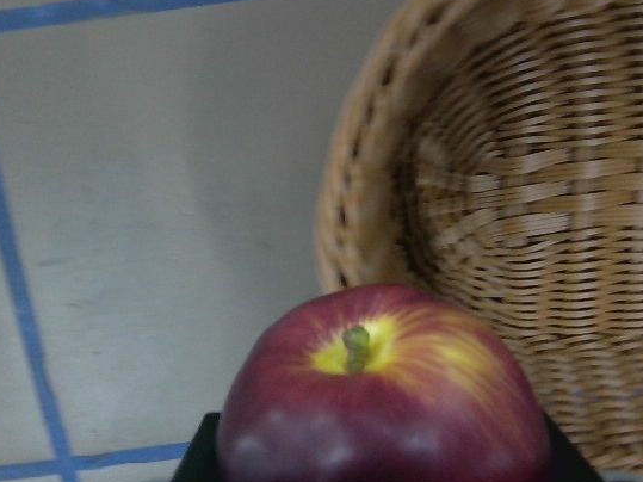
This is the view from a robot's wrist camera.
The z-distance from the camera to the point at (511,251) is 28 cm.
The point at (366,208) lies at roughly 22 cm from the camera.
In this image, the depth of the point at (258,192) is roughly 28 cm.
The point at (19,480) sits 32 cm from the camera.
